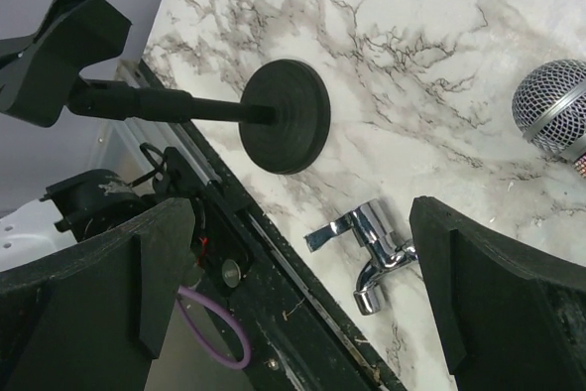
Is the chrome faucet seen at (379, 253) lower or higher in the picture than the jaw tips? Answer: lower
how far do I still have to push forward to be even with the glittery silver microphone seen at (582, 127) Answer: roughly 5.2cm
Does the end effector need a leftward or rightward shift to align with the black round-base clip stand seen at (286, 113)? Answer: left
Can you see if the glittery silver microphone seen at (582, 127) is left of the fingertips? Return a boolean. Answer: false
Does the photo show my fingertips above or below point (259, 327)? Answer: above
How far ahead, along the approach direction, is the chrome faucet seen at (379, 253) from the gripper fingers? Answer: roughly 5.0cm
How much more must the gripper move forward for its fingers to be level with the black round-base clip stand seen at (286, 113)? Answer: roughly 17.7cm
